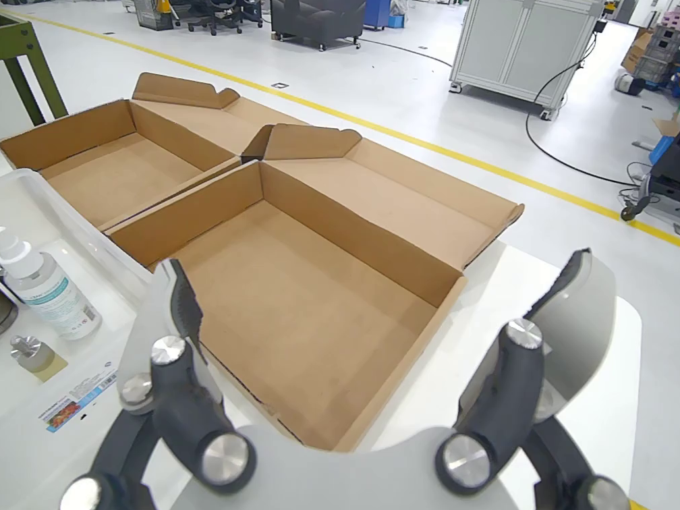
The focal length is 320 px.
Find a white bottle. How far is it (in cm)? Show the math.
Location: (34, 274)
Edge pixels: (20, 299), (57, 263)
Span in the image = √((57 - 20)² + (299 - 263)²) = 52 px
True span ≈ 4.3 cm
Depth = focal length × true span / span in the image = 320 × 4.3 / 52 = 26.5 cm
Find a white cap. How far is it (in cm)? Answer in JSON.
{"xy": [16, 255], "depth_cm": 25.0}
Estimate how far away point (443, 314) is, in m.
0.297
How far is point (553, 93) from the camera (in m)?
2.455
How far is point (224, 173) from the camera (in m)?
0.444
